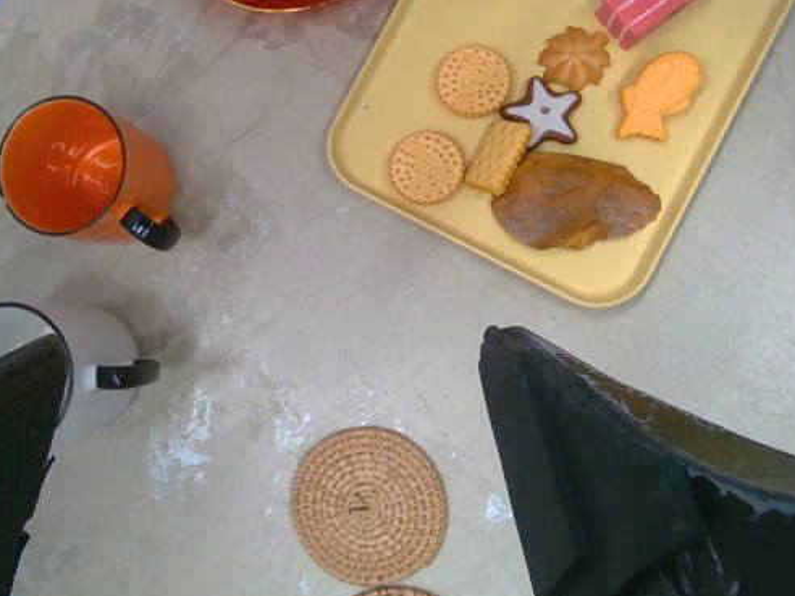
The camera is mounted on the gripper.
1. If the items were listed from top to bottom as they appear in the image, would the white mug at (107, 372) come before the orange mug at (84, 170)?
no
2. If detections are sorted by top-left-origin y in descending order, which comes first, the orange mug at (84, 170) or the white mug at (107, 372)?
the white mug
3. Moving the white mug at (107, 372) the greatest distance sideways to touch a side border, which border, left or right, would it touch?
right
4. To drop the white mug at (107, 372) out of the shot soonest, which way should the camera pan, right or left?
right
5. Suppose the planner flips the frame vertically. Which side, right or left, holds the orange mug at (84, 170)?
left
